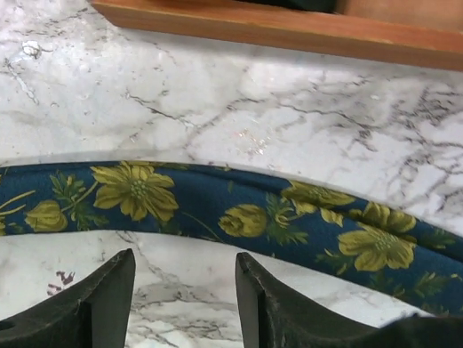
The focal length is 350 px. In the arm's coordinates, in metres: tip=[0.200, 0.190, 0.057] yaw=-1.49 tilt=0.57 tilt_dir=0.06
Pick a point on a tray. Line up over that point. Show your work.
Tray: pixel (424, 33)
Where the gripper would land: (185, 229)
Gap right in the picture ≈ 0.085 m
Gap up in the picture ≈ 0.086 m
Picture right, in the arm's axes = (cos(yaw), sin(yaw)) = (cos(-1.49), sin(-1.49)) = (0.081, -0.997)
Picture up, in the arm's axes = (-sin(yaw), cos(yaw)) = (0.997, 0.081)
Move = gap right × picture right + gap up × picture up = 0.085 × (0.081, -0.997) + 0.086 × (0.997, 0.081) = (0.093, -0.078) m
Target = tip + move = (0.200, 0.190) + (0.093, -0.078) = (0.293, 0.112) m
Length of the move = √(0.093² + (-0.078)²) = 0.121 m
Lined up already (within 0.02 m)? 0.121 ≥ 0.02, so no
